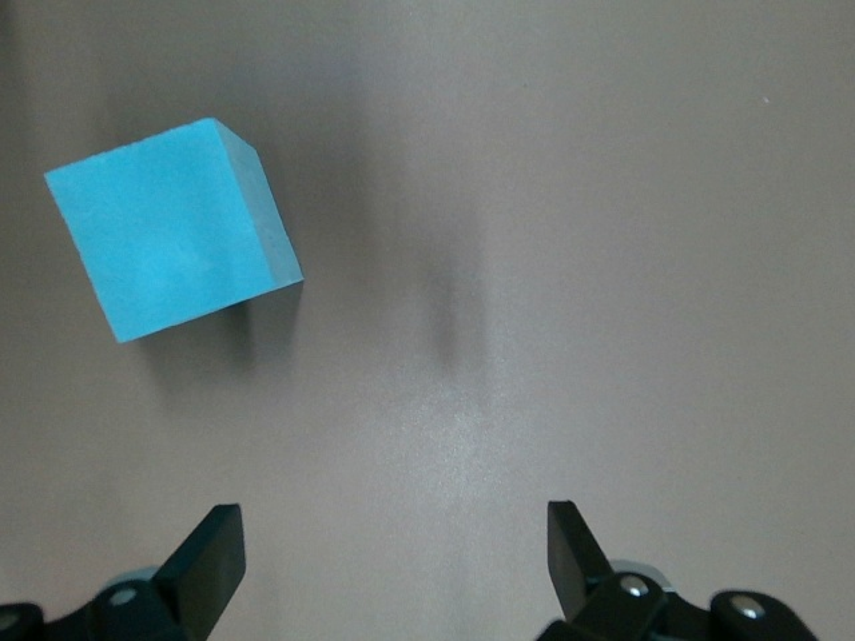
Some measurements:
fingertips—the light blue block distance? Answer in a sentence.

I estimate 12.3 cm.

